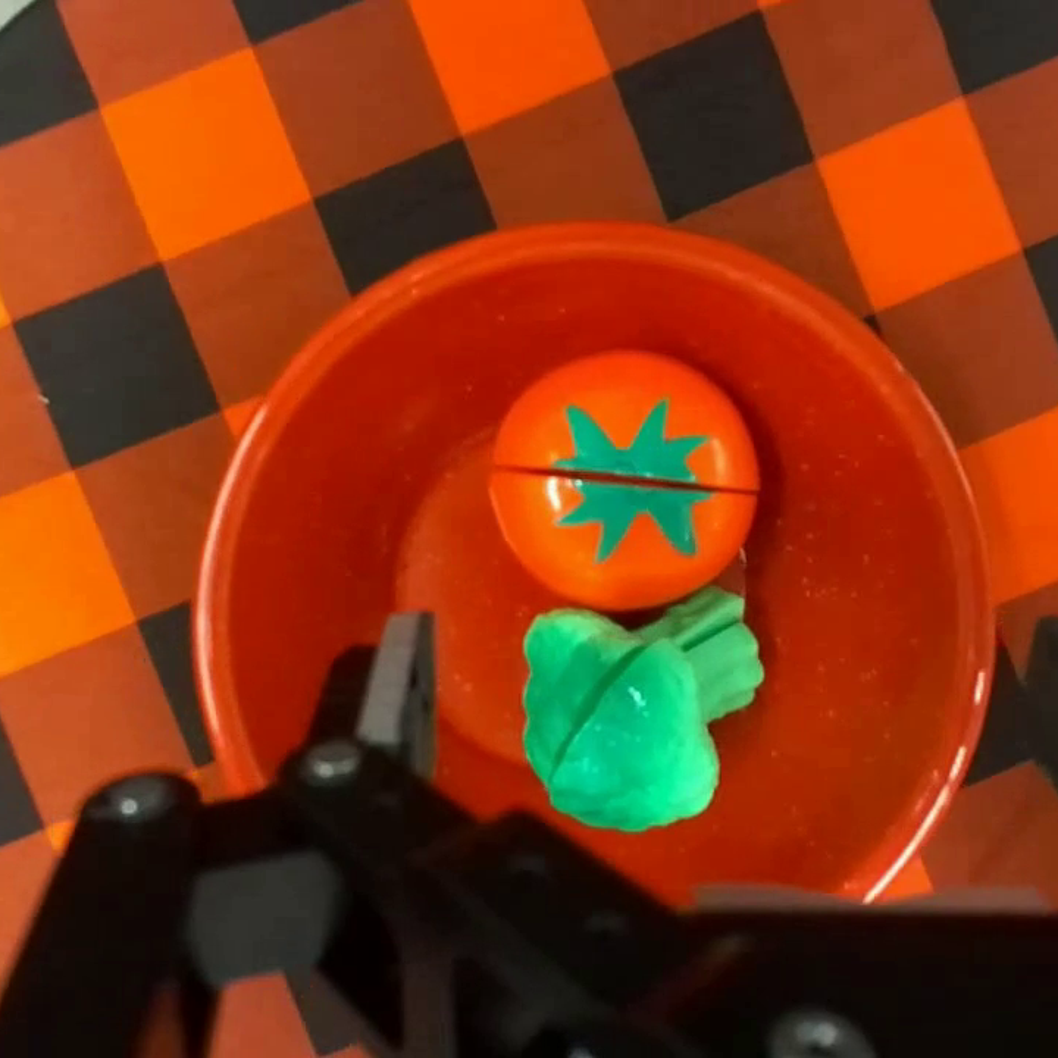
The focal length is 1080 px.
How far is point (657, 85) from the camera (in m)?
0.267
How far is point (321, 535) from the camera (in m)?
0.244
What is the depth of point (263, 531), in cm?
22.5
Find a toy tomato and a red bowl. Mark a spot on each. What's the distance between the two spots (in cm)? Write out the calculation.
Toy tomato: pixel (622, 479), depth ≈ 22.5 cm
Red bowl: pixel (354, 538), depth ≈ 25.5 cm
Difference across the image ≈ 6.2 cm
Depth difference = 25.5 - 22.5 = 3.0 cm
Distance = sqrt(difference across the image^2 + depth difference^2) = sqrt(6.2^2 + 3.0^2) = 6.9 cm
